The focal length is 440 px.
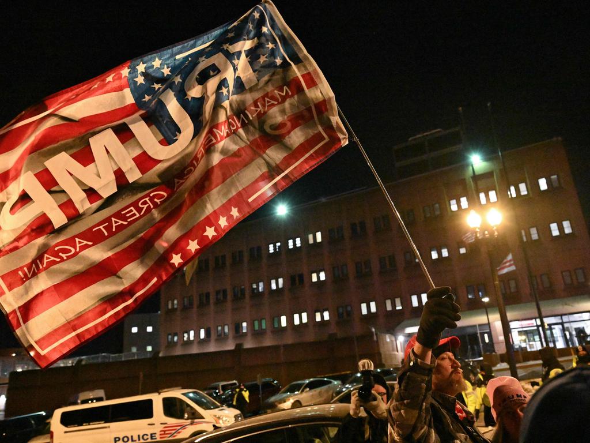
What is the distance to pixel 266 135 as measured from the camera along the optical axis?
4.14 m

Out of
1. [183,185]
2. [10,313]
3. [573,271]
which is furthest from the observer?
[573,271]

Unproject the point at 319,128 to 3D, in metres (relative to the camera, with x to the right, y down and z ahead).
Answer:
(0.23, -0.88, 4.14)

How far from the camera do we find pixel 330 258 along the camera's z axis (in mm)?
50562

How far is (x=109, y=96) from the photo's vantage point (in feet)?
12.0

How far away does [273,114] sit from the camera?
4.16 meters

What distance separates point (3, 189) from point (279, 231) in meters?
51.6

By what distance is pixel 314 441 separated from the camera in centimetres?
444

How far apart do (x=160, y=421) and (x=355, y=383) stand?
370 inches

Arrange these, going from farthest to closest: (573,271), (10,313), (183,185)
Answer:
(573,271) > (183,185) > (10,313)

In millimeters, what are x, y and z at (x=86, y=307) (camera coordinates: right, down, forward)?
(-1561, 641, 3266)

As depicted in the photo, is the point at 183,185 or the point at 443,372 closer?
the point at 443,372

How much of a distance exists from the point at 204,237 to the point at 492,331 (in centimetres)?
4110

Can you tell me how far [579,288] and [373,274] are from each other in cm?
1875

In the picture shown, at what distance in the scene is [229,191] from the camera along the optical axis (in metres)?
3.92

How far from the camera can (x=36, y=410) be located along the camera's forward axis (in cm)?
3369

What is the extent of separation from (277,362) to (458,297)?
61.2 ft

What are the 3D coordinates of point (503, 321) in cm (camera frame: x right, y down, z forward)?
(681, 326, 1421)

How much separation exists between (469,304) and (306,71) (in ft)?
137

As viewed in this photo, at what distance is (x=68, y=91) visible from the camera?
3658 millimetres

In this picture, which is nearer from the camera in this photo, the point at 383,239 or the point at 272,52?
the point at 272,52

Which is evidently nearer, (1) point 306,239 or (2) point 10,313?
(2) point 10,313

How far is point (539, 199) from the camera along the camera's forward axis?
41.2 metres
